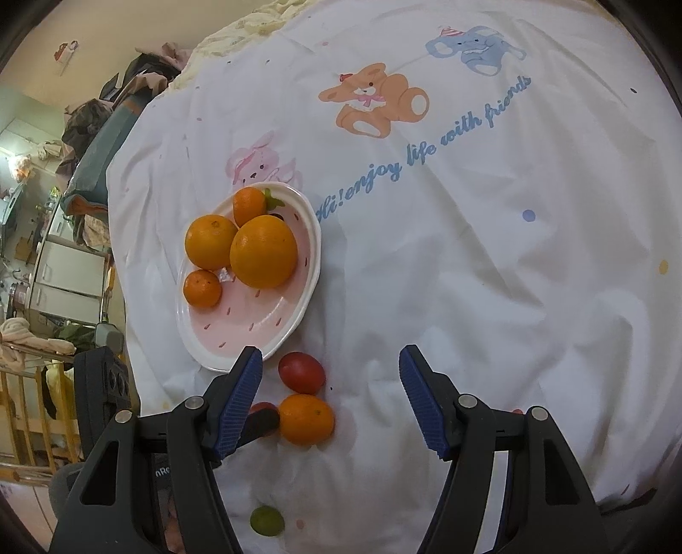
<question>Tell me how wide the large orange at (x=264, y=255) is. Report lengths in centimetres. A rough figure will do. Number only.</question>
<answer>6</answer>
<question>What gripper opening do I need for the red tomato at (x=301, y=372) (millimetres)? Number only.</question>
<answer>39</answer>
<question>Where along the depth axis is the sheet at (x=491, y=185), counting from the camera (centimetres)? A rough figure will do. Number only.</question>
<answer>16</answer>
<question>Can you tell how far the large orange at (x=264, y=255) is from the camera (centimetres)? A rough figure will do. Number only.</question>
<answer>20</answer>
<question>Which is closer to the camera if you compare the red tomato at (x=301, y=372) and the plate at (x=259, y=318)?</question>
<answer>red tomato</answer>
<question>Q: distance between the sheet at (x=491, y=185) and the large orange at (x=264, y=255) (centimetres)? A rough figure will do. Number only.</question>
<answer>19</answer>
